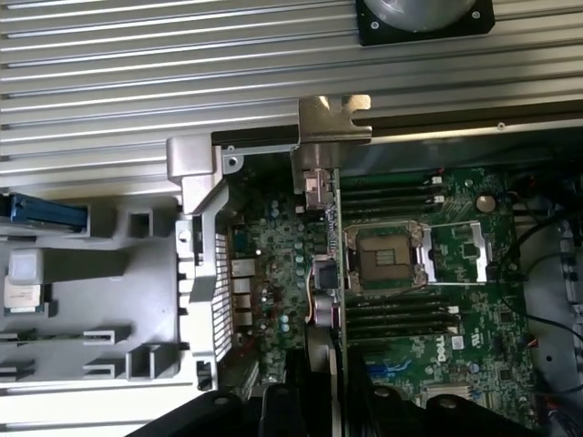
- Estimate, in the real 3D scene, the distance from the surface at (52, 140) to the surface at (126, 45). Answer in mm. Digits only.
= 151
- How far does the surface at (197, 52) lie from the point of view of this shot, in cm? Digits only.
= 44.4
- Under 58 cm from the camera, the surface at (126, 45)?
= yep
